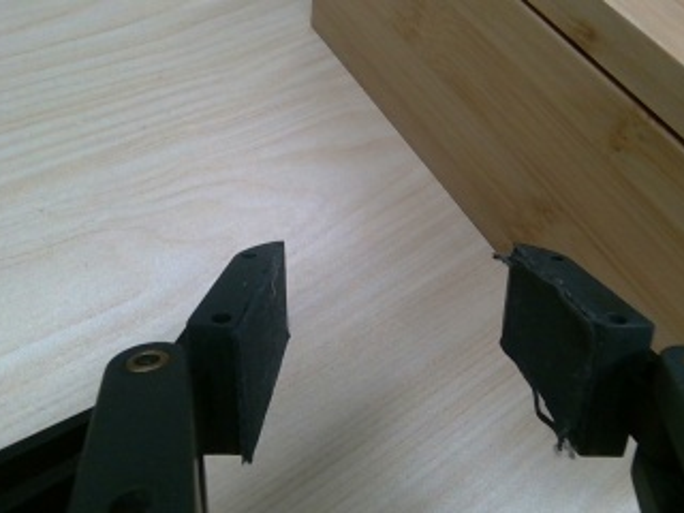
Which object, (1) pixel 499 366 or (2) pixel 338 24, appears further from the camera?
(2) pixel 338 24

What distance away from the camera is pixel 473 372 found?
14.6cm

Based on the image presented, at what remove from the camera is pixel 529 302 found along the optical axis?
84 mm

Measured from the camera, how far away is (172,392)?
64 mm

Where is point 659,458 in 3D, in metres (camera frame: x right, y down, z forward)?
(0.044, 0.028, 0.062)

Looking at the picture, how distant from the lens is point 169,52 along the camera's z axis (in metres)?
0.199

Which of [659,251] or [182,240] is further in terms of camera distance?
[182,240]

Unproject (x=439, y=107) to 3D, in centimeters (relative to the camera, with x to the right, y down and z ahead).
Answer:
(3.5, -5.2, 16.3)

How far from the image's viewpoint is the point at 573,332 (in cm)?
7.3

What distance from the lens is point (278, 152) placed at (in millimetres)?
179

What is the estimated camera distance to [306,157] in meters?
0.180

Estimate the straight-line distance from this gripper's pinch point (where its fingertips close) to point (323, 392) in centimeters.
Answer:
4.5

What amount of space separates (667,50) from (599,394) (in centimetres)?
7.4

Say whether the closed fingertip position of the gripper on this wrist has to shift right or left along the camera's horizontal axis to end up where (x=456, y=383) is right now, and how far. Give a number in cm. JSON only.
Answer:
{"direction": "right", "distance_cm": 2.2}

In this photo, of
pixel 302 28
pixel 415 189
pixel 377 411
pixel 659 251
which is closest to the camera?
pixel 659 251

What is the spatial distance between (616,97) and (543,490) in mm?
108

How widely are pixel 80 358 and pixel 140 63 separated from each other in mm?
124

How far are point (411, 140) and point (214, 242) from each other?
0.086m

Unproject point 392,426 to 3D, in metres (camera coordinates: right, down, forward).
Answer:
(0.015, 0.050, 0.135)

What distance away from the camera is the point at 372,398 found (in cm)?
13.8

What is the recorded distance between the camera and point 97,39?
0.650 ft

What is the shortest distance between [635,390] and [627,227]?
0.063 m

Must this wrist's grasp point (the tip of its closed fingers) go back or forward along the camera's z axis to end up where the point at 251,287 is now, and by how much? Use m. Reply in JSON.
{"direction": "back", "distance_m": 0.029}

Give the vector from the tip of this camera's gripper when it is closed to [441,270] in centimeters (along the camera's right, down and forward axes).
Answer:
(2.1, -0.3, 4.9)

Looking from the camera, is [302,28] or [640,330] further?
[302,28]

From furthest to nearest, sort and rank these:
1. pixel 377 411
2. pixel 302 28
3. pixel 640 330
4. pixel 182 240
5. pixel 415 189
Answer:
pixel 302 28, pixel 415 189, pixel 182 240, pixel 377 411, pixel 640 330

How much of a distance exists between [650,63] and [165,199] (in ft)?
0.479
